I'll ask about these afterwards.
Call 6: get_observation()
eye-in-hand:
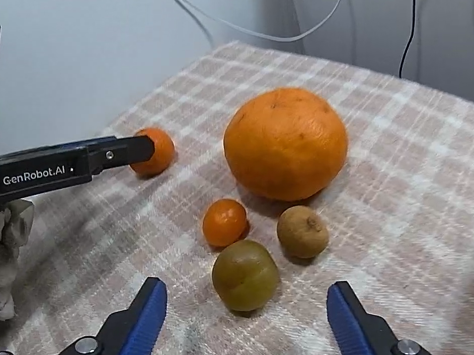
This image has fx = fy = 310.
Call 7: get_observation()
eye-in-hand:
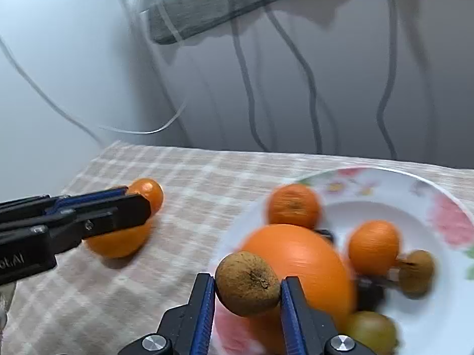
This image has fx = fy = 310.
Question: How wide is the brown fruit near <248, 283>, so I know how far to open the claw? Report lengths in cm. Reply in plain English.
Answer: The width across the brown fruit near <248, 283> works out to 2.8 centimeters.

